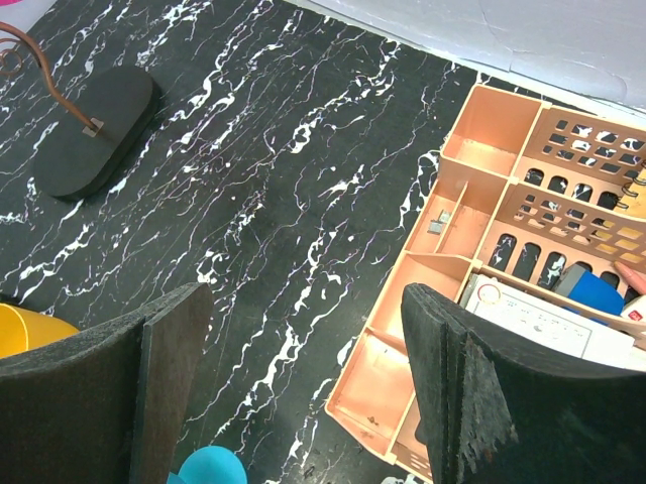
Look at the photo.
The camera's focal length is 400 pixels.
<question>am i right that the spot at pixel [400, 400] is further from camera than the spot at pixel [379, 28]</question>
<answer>no</answer>
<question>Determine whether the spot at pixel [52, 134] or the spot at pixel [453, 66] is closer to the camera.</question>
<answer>the spot at pixel [453, 66]</answer>
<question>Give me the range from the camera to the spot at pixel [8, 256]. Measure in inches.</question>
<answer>20.7 inches</answer>
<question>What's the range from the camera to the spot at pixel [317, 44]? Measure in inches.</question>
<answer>21.1 inches</answer>
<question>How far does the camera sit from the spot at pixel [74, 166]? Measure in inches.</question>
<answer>20.8 inches</answer>
